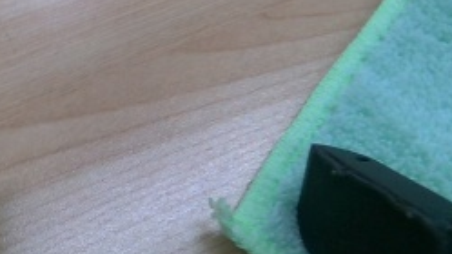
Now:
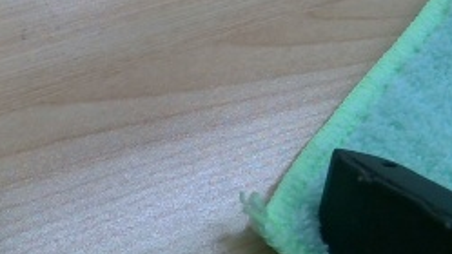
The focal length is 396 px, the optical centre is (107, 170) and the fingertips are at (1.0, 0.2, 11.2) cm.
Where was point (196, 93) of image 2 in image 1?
[152, 104]
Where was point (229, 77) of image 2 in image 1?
[184, 85]
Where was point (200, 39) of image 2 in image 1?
[155, 49]
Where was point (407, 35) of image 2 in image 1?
[371, 24]
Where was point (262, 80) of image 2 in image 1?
[217, 86]
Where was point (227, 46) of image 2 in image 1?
[182, 54]
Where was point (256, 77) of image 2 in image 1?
[211, 83]
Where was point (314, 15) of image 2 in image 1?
[267, 16]
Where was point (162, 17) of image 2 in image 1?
[118, 30]
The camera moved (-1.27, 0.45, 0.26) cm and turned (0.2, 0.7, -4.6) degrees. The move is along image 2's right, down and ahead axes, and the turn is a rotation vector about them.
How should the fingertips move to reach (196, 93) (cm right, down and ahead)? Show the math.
In image 1: (152, 104)
Lens distortion: small
Without the rotation = (152, 104) rotated by (-0.2, -0.7, 4.6) degrees = (152, 109)
Shift in x = 152 − 196 = -44 px
Pixels from centre = 152 − 107 = 45 px
Depth = (focal length × move right − pixels from centre × move ahead) ÷ shift = (396 × (-1.27) − 45 × 0.26) ÷ (-44) = (-502.92 − 11.7) ÷ (-44) = -514.62 ÷ (-44) = 11.7 cm
Right of the camera = (x − centre x) × depth ÷ focal length = (196 − 107) × 11.7 ÷ 396 = 2.6 cm
Down from the camera = (y − centre y) × depth ÷ focal length = (93 − 170) × 11.7 ÷ 396 = -2.3 cm
From the fingertips = (right, down, depth) − fingertips = (2.6, -2.3, 11.7) − (1.0, 0.2, 11.2) = (1.6, -2.5, 0.5) cm
Between the fingers? no
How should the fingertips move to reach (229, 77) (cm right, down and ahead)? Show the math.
In image 1: (184, 85)
Lens distortion: small
Without the rotation = (184, 85) rotated by (-0.2, -0.7, 4.6) degrees = (185, 93)
Shift in x = 185 − 229 = -44 px
Pixels from centre = 185 − 107 = 78 px
Depth = (focal length × move right − pixels from centre × move ahead) ÷ shift = (396 × (-1.27) − 78 × 0.26) ÷ (-44) = (-502.92 − 20.28) ÷ (-44) = -523.2 ÷ (-44) = 11.9 cm
Right of the camera = (x − centre x) × depth ÷ focal length = (229 − 107) × 11.9 ÷ 396 = 3.7 cm
Down from the camera = (y − centre y) × depth ÷ focal length = (77 − 170) × 11.9 ÷ 396 = -2.8 cm
From the fingertips = (right, down, depth) − fingertips = (3.7, -2.8, 11.9) − (1.0, 0.2, 11.2) = (2.7, -3.0, 0.7) cm
Between the fingers? no
